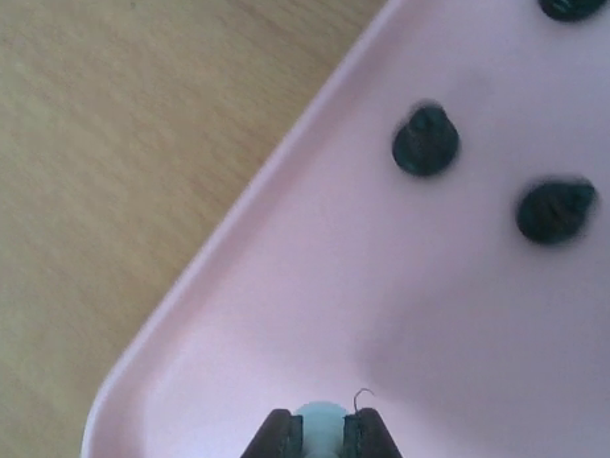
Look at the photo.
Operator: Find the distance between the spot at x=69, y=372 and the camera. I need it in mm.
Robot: I'd estimate 140 mm.
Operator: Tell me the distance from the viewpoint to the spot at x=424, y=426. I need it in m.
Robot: Roughly 0.117 m from the viewpoint.
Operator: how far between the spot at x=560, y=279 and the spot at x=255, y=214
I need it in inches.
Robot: roughly 2.8 in
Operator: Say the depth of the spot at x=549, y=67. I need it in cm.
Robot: Roughly 12.1 cm.
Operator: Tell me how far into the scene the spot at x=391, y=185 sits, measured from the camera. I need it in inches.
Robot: Its depth is about 4.9 in.
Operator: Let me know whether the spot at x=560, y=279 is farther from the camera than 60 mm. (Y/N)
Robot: Y.
